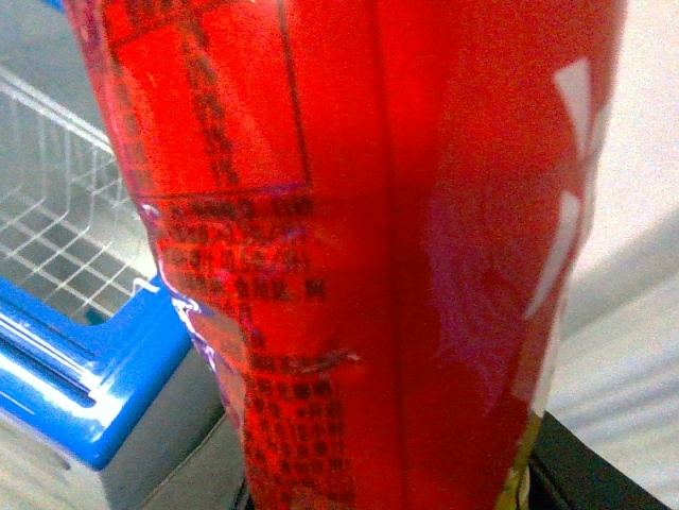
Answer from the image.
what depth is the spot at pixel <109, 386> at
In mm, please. 266 mm.
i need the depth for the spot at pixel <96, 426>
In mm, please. 250 mm.
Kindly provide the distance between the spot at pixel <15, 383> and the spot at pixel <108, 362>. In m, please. 0.049 m.
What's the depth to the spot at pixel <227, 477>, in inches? 2.5 in.
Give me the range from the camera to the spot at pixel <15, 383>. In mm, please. 248 mm.
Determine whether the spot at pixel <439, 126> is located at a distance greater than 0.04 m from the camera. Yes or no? Yes.
